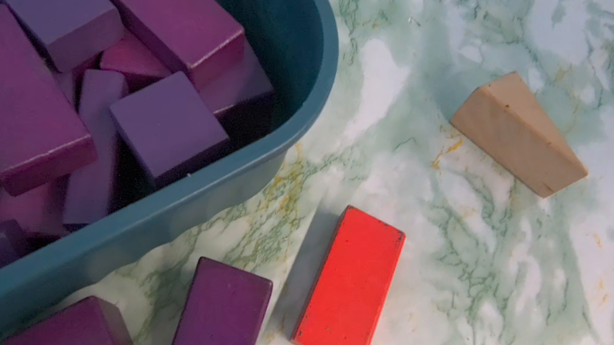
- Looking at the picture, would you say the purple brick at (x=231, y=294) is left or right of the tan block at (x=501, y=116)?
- Left
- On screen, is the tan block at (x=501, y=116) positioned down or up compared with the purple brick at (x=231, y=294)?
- Up
